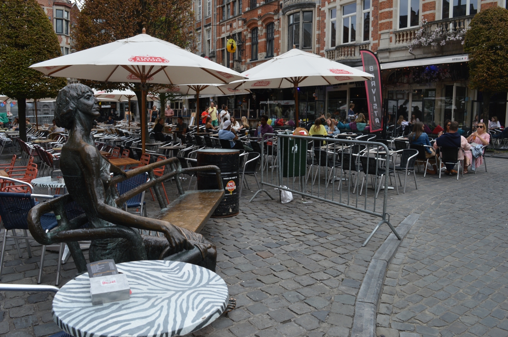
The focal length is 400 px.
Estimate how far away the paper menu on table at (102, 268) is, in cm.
209.0
